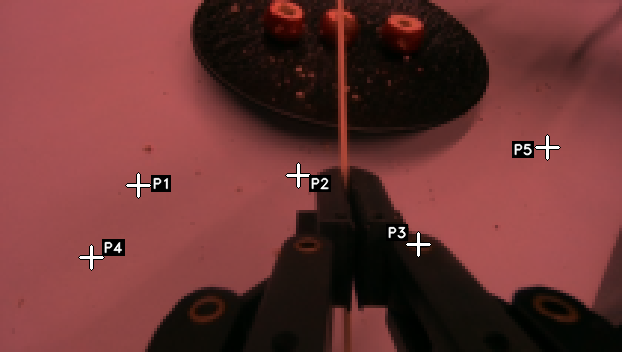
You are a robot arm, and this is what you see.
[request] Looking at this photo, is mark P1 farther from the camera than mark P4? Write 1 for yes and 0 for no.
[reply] 1
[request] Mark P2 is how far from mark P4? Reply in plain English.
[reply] 0.100 meters
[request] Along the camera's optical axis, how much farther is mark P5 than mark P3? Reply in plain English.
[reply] I'd say 0.142 meters.
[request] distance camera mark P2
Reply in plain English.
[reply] Maybe 0.172 meters.
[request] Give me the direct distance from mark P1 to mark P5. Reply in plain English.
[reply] 0.250 meters
